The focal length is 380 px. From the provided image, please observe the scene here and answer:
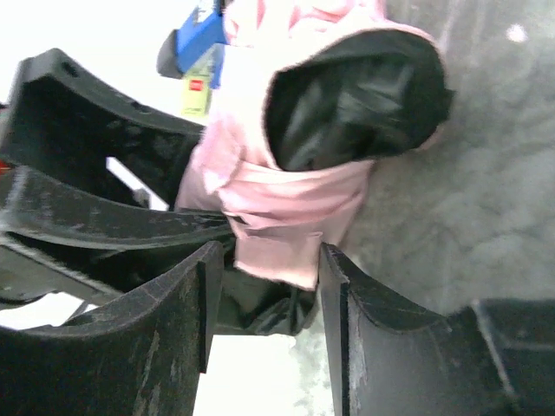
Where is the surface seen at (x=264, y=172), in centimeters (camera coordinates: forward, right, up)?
(13.5, -0.4, 1.3)

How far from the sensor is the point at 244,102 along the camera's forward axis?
0.389 ft

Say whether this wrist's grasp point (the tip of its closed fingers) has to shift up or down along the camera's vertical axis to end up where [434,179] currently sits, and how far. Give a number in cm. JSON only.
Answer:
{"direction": "up", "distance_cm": 2.7}

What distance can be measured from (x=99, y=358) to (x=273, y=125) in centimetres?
8.2

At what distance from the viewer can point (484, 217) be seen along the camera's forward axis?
0.323 ft

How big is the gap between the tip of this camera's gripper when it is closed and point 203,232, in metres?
0.028

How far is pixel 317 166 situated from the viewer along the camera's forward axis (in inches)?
4.95

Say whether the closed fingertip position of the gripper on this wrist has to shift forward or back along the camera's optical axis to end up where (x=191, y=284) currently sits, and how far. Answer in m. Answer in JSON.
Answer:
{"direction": "back", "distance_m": 0.046}

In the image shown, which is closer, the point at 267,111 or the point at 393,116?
the point at 393,116

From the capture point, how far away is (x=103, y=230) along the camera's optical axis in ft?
0.419

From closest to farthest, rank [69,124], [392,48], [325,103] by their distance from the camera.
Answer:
[392,48]
[325,103]
[69,124]

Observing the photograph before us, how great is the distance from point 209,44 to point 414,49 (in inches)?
10.06

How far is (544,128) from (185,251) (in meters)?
0.131

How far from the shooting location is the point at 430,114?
9.5 cm

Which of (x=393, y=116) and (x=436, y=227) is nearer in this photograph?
(x=393, y=116)

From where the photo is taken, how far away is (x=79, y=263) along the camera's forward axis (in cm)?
13.3

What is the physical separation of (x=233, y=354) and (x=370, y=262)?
22.4cm

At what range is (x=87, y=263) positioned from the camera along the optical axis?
5.35 inches

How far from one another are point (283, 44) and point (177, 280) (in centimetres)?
6.8

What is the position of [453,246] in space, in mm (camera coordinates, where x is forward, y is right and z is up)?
(108, 51, -11)

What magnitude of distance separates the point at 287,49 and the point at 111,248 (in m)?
0.088

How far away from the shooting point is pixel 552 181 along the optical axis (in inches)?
3.24

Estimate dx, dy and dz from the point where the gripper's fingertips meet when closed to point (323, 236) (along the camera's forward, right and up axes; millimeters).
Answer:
(7, 22, 6)

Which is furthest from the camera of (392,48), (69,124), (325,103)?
(69,124)

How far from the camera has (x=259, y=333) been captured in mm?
202

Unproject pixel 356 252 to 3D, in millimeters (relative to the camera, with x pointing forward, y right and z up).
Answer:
(155, 33, -18)
